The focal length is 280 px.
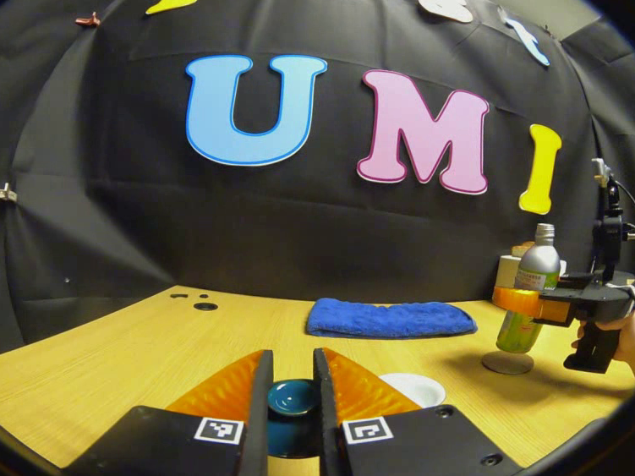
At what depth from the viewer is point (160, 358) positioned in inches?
10.93

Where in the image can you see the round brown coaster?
(506, 363)

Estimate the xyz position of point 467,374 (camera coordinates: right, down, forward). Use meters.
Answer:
(0.216, 0.216, 0.295)

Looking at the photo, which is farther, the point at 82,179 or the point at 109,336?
the point at 82,179

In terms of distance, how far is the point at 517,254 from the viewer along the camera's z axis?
0.625 metres

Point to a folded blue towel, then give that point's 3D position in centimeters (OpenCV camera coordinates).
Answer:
[391, 318], at (14.9, 18.2, 50.8)

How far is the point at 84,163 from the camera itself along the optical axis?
479 millimetres

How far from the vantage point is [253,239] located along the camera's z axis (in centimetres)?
61.6

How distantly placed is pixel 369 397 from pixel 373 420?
0.074 feet

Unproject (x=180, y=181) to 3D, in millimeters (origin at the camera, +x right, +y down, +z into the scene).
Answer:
(-315, -149, 556)

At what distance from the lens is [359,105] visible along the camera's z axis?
56.0cm

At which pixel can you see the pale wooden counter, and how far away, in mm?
[133,357], 258 mm

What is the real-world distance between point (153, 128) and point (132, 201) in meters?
0.214

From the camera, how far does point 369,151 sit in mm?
582

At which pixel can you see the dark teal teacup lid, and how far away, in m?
(293, 396), 0.103 m

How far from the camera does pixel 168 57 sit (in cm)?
48.3

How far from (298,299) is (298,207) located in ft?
0.866

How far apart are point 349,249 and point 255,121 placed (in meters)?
0.401

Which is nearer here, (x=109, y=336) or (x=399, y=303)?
(x=109, y=336)

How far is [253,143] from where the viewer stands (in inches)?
21.60

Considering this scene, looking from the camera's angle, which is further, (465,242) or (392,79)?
(465,242)
